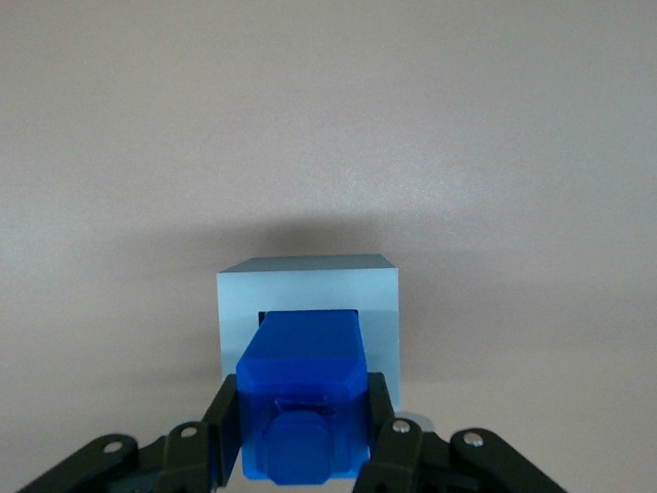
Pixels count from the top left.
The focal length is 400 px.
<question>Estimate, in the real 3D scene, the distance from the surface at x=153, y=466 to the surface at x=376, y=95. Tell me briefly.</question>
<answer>Somewhere around 23.9 cm.</answer>
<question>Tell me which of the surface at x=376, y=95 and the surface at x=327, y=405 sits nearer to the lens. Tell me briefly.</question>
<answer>The surface at x=327, y=405, I think.</answer>
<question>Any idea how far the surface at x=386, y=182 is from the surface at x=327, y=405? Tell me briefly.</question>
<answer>About 16.8 cm apart.</answer>
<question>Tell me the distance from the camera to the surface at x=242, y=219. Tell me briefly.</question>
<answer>I'd estimate 27.1 cm.</answer>
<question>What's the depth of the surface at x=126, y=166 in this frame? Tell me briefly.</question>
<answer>Somewhere near 26.9 cm.</answer>
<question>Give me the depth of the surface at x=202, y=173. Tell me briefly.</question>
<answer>It's roughly 26.8 cm from the lens.</answer>
